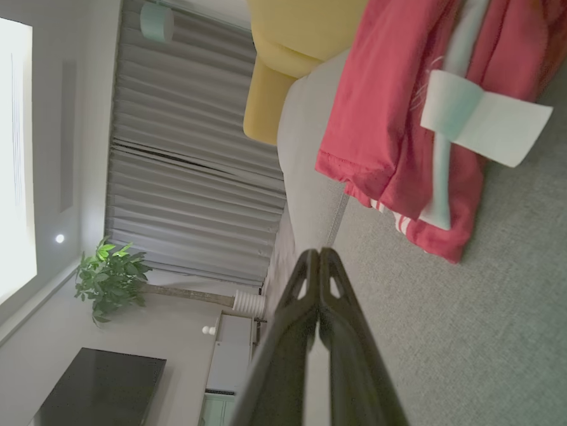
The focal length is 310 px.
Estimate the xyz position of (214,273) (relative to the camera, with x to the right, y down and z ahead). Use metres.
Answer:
(-0.926, 0.829, 4.309)

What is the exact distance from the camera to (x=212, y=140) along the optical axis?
375.4 centimetres

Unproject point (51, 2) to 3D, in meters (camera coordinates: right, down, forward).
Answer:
(-1.937, -1.757, 2.804)

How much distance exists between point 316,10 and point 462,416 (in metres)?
0.81

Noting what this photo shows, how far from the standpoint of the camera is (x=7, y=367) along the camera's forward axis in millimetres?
2563

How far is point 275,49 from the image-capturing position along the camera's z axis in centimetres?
160.9

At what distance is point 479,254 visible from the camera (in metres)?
0.15

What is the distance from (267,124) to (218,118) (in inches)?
41.89

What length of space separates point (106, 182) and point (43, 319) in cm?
159.7

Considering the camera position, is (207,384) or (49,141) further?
(49,141)

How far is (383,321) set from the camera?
0.23 metres

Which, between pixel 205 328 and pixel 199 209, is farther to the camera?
pixel 199 209

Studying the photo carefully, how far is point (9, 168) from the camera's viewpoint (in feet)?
9.42

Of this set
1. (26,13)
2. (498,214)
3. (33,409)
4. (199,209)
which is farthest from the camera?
(199,209)

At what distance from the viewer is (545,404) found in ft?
0.34

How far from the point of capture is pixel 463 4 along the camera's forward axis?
140mm

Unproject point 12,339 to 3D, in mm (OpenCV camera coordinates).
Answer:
(-2381, 1109, 2821)

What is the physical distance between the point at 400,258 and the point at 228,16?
10.713 feet

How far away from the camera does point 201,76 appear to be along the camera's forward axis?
3.53 metres

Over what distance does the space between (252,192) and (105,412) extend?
2578 mm

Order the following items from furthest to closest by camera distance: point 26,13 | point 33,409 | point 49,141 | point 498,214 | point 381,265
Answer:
point 49,141
point 26,13
point 33,409
point 381,265
point 498,214

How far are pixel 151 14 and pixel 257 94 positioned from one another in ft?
3.73

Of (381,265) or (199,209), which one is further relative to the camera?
(199,209)
